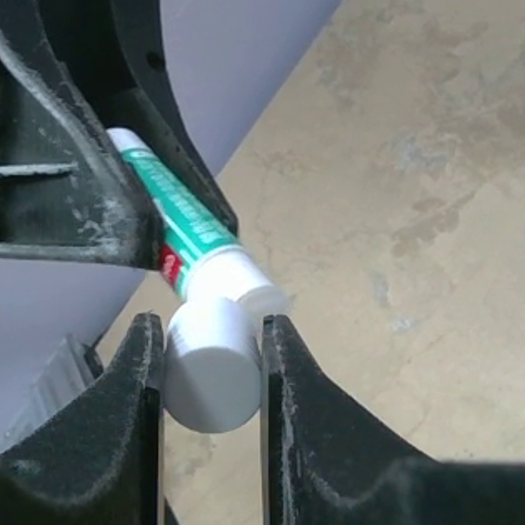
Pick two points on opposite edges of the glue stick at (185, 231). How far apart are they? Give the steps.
True span ~ 1.5 cm
Edge pixels: (160, 254), (209, 211)
Apparent span = sqrt((209 - 160)**2 + (254 - 211)**2) = 65 px
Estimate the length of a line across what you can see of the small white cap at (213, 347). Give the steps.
True span ~ 2.7 cm
Edge pixels: (213, 297), (213, 432)
Apparent span = 432 - 297 = 135 px
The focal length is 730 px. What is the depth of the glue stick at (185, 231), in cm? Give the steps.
Distance from the camera = focal length * true span / apparent span = 730 * 1.5 / 65 = 16.8 cm
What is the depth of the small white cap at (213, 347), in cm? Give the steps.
Distance from the camera = focal length * true span / apparent span = 730 * 2.7 / 135 = 14.6 cm
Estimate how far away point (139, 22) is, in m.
0.235
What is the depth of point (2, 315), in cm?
82.3
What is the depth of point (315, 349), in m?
0.577
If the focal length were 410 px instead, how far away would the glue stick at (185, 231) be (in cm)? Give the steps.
Distance from the camera = focal length * true span / apparent span = 410 * 1.5 / 65 = 9.5 cm
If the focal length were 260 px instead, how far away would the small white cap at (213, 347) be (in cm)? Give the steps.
Distance from the camera = focal length * true span / apparent span = 260 * 2.7 / 135 = 5.2 cm
